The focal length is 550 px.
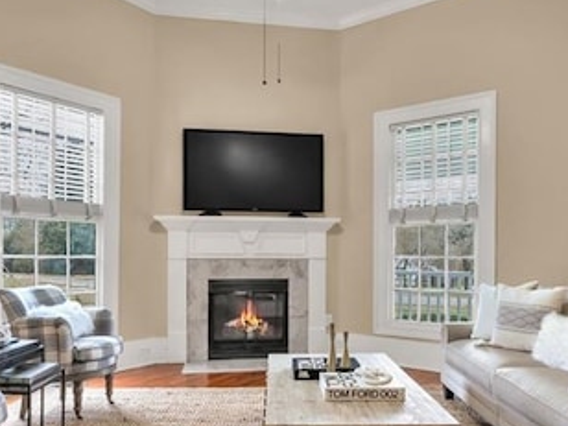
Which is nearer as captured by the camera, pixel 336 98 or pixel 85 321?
pixel 85 321

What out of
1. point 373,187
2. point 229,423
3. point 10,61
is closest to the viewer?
point 229,423

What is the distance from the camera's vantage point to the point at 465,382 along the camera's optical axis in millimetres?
3606

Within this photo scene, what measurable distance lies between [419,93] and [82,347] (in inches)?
149

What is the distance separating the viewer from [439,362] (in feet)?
16.9

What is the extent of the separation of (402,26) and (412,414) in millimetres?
4241

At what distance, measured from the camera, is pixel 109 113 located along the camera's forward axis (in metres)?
5.35

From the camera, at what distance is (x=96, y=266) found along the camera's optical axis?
521 centimetres

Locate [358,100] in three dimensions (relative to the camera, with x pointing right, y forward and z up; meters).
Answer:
(0.79, 5.84, 1.15)

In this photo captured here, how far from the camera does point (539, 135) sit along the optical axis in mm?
4691

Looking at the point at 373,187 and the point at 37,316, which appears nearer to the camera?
the point at 37,316

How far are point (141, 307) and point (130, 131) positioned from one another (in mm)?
1721

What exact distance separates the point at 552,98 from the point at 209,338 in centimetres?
391

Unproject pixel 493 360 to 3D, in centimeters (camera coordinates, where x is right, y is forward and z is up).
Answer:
(132, 336, -93)

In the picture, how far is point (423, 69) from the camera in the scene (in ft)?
17.8

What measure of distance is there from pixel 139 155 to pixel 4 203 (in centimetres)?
141

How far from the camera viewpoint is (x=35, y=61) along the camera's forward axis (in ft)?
15.7

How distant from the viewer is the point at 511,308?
374 centimetres

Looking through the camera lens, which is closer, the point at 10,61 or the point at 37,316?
the point at 37,316

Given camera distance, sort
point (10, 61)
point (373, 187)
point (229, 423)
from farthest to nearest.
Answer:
1. point (373, 187)
2. point (10, 61)
3. point (229, 423)

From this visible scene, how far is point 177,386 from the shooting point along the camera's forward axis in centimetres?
468

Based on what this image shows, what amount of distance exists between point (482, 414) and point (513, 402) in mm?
532

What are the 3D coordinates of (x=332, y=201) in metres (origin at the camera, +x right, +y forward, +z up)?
(0.53, 5.87, 0.10)
